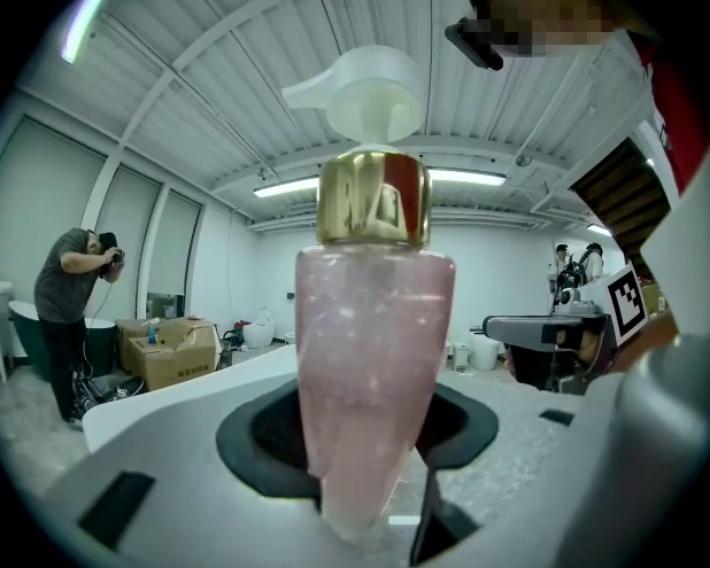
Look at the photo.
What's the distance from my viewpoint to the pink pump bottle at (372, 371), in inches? It's roughly 3.4 in from the lens.
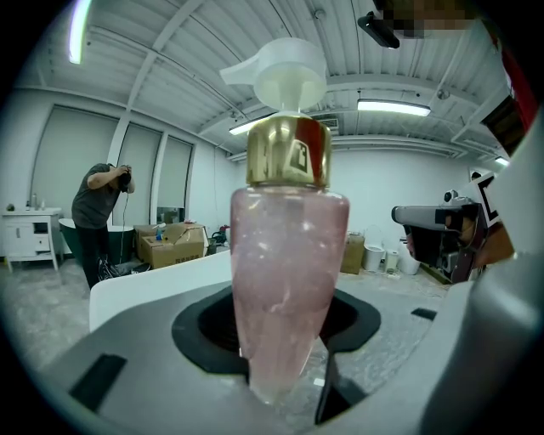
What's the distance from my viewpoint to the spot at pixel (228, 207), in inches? It's roughly 158.9 in from the lens.
